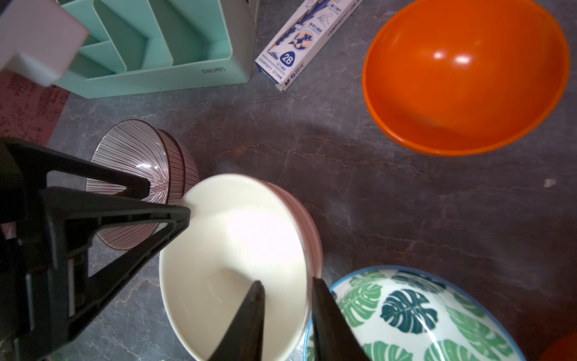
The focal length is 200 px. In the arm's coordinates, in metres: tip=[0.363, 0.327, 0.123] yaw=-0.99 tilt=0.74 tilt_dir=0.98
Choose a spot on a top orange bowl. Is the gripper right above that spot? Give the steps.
Top orange bowl: at (465, 72)
Going straight down, the gripper lands at: (323, 257)
Gap right in the image ≈ 0.121 m
Gap up in the image ≈ 0.139 m
Image right, in the arm's axes = (cos(yaw), sin(yaw)) = (cos(-0.99), sin(-0.99)) = (0.549, -0.836)
Image up, in the arm's axes = (-sin(yaw), cos(yaw)) = (0.836, 0.549)
Move = gap right × image right + gap up × image up = 0.121 × (0.549, -0.836) + 0.139 × (0.836, 0.549) = (0.183, -0.025) m
Target = tip + move = (0.363, 0.327) + (0.183, -0.025) = (0.546, 0.302) m
Distance to move = √(0.183² + (-0.025)²) = 0.185 m
Lined up (within 0.02 m)? 0.185 ≥ 0.02, so no
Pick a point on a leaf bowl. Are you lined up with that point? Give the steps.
Leaf bowl: at (413, 319)
Going straight down, the gripper lands at: (323, 257)
Gap right in the image ≈ 0.069 m
Gap up in the image ≈ -0.038 m
Image right, in the arm's axes = (cos(yaw), sin(yaw)) = (cos(-0.99), sin(-0.99)) = (0.549, -0.836)
Image up, in the arm's axes = (-sin(yaw), cos(yaw)) = (0.836, 0.549)
Move = gap right × image right + gap up × image up = 0.069 × (0.549, -0.836) + (-0.038) × (0.836, 0.549) = (0.006, -0.079) m
Target = tip + move = (0.363, 0.327) + (0.006, -0.079) = (0.369, 0.248) m
Distance to move = √(0.006² + (-0.079)²) = 0.079 m
Lined up (within 0.02 m)? 0.079 ≥ 0.02, so no
